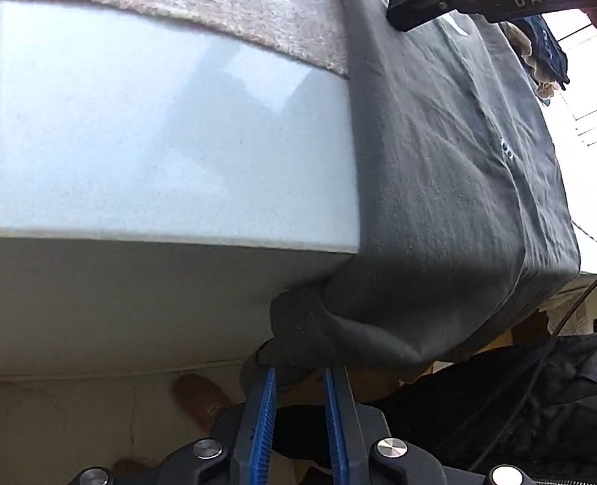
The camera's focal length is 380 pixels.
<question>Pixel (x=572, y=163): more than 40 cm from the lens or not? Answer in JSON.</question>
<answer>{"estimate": true}</answer>
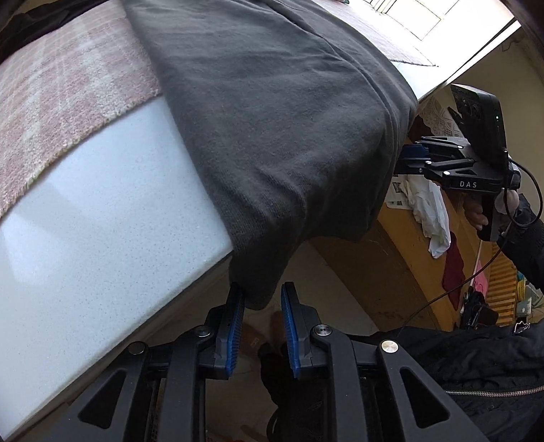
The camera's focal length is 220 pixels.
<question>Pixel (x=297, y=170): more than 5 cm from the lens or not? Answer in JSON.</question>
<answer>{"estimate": true}</answer>
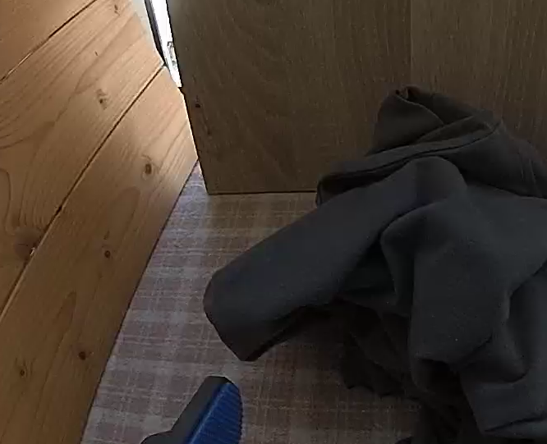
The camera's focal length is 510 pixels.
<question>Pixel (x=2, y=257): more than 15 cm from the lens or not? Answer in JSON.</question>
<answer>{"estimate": true}</answer>
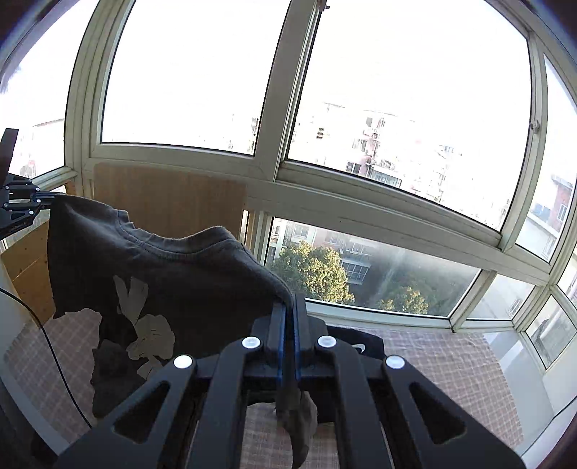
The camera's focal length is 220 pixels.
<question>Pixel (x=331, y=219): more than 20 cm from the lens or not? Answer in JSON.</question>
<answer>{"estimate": true}</answer>
